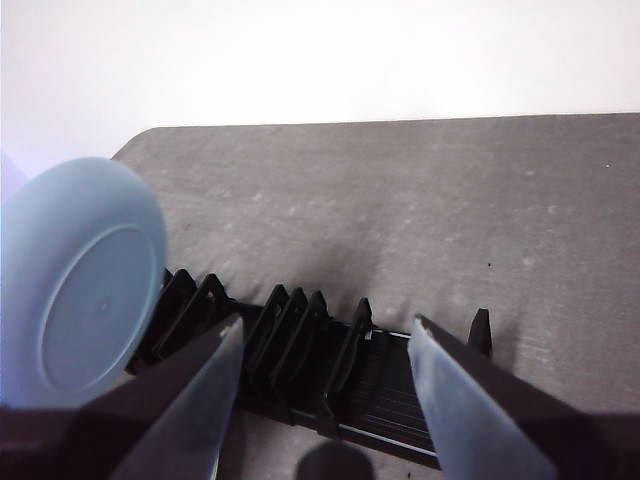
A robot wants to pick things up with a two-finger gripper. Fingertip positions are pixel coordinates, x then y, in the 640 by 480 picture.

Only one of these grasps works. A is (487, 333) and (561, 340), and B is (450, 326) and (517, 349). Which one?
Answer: B

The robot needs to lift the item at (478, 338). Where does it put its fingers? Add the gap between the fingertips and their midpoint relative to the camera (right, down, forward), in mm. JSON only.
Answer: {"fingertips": [[460, 338], [500, 347]], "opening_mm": 33, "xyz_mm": [133, 92, 396]}

